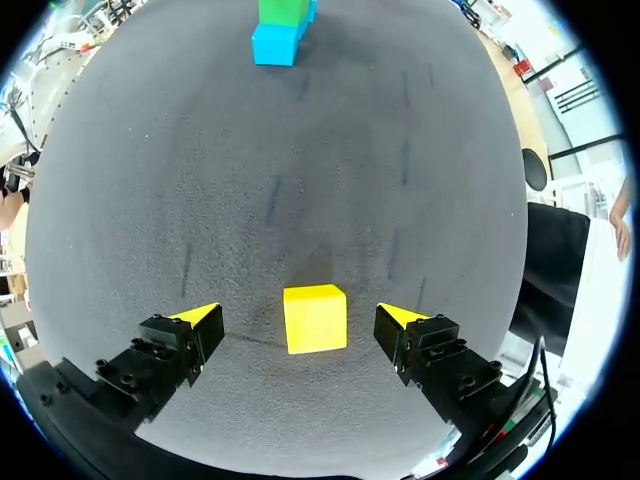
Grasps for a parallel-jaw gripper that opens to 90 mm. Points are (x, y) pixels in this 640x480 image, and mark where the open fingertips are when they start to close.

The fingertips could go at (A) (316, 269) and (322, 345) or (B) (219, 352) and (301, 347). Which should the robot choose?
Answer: A

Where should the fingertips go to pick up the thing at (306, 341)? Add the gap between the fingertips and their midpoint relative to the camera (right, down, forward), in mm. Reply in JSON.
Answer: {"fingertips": [[266, 314], [355, 306]], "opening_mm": 52, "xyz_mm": [3, 45, 116]}

